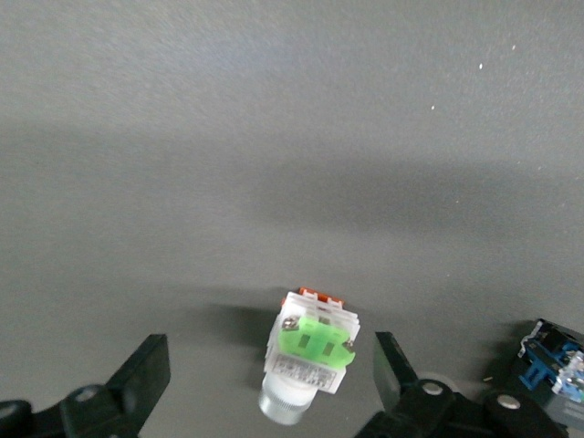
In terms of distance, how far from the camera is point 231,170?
16.4cm

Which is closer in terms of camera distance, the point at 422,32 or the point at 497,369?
the point at 422,32

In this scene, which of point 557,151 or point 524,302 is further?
point 524,302

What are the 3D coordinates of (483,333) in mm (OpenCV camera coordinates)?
(99, 58, 184)

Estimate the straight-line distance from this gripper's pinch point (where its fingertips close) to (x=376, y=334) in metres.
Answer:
0.050

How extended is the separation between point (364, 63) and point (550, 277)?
0.453 feet

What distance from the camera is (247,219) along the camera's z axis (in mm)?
171

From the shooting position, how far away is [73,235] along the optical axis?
17.7 centimetres

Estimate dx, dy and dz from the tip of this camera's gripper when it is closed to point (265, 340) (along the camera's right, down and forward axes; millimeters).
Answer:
(-6, 2, 27)

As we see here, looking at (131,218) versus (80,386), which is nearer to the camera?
(131,218)

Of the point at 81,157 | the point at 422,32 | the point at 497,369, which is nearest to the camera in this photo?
the point at 422,32

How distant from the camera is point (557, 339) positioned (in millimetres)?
168

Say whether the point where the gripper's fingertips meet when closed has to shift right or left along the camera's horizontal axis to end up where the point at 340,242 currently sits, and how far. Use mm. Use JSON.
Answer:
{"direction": "right", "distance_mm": 33}

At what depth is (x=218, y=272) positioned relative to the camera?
0.590ft

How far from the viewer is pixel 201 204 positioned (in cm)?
17.0

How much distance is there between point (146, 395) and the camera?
0.427ft

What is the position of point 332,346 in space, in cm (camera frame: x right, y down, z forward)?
(1.7, 5.5, 15.9)

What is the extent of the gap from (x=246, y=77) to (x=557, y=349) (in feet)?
0.626

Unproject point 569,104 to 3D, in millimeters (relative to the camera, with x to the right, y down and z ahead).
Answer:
(118, -51, 150)

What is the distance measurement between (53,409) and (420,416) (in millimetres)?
108

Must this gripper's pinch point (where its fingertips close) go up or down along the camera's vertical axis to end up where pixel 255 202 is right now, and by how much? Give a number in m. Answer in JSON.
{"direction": "up", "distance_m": 0.072}

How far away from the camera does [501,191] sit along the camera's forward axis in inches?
6.38

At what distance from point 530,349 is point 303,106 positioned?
0.164m

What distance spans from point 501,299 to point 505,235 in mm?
34

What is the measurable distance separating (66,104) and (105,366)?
0.143m

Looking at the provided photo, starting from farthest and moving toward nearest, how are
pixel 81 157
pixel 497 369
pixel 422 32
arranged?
pixel 497 369 → pixel 81 157 → pixel 422 32

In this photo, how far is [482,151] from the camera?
0.516ft
